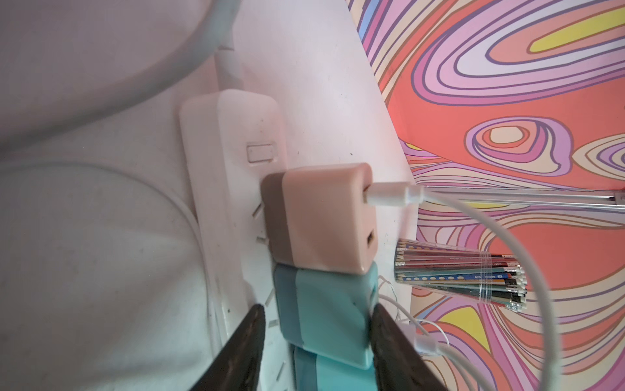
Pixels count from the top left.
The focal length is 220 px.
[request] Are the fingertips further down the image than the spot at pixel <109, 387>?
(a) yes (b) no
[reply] (b) no
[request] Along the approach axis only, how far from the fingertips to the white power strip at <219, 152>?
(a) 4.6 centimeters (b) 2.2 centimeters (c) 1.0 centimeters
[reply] (b) 2.2 centimeters
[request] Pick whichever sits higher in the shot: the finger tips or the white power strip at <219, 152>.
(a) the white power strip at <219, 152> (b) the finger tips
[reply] (a) the white power strip at <219, 152>
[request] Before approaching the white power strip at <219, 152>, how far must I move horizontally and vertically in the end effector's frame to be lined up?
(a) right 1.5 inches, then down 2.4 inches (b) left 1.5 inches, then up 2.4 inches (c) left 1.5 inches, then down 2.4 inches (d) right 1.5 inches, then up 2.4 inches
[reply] (b) left 1.5 inches, then up 2.4 inches
